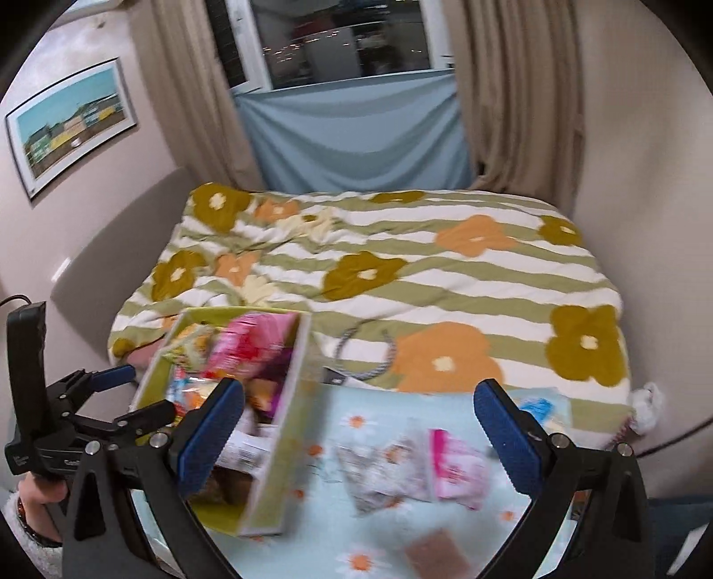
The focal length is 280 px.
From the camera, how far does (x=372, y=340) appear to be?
0.698 meters

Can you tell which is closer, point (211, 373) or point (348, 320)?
point (211, 373)

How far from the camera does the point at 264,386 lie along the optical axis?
34.6cm

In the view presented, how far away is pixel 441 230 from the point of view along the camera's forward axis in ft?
3.072

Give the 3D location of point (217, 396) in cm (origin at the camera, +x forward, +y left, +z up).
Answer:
(9.1, 5.3, -3.5)

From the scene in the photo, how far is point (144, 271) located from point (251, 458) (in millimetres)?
1211

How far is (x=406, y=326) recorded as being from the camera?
0.703 m

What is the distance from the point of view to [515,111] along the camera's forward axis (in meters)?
0.782

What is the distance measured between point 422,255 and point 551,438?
0.838 metres

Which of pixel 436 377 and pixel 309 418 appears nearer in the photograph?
pixel 309 418

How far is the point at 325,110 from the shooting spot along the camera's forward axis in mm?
1165

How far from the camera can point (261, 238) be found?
3.464 feet

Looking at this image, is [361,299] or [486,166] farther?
[486,166]

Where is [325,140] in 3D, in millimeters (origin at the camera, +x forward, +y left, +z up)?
(1300, 176, 891)

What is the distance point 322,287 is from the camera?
843mm

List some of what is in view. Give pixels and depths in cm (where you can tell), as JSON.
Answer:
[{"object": "silver wrapper", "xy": [379, 467], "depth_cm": 26.5}, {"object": "box", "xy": [285, 445], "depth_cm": 27.9}, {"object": "brown packet", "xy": [437, 557]}, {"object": "pink packet", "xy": [454, 467], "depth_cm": 25.4}]

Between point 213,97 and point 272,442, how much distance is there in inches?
57.94

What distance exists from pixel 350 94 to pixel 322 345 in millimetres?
1222
